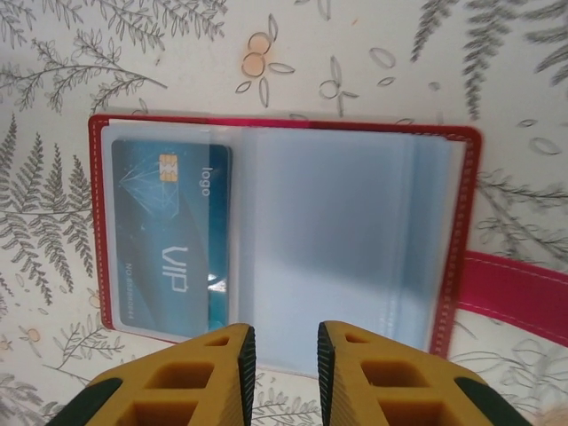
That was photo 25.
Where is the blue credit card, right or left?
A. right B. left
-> B
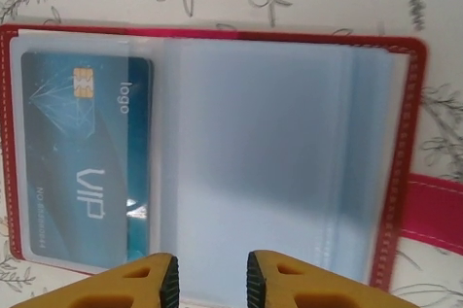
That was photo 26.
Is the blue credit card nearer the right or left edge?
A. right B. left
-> B
